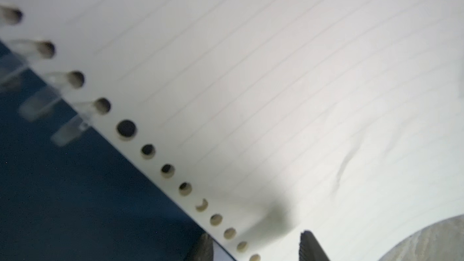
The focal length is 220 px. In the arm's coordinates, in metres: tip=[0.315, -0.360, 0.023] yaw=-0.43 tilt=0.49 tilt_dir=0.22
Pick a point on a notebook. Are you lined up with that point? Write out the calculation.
Notebook: at (310, 65)
Where the gripper would land: (251, 228)
Gap right in the image ~ 0.019 m
Gap up in the image ~ 0.068 m
Image right, in the arm's axes = (cos(yaw), sin(yaw)) = (cos(-0.43), sin(-0.43)) = (0.909, -0.417)
Image up, in the arm's axes = (-sin(yaw), cos(yaw)) = (0.417, 0.909)
Move = gap right * image right + gap up * image up = 0.019 * (0.909, -0.417) + 0.068 * (0.417, 0.909) = (0.046, 0.054) m
New position = tip + move = (0.315, -0.360) + (0.046, 0.054) = (0.361, -0.306) m
Length of the move = sqrt(0.046**2 + 0.054**2) = 0.071 m
Lined up (within 0.02 m)? 0.071 >= 0.02, so no
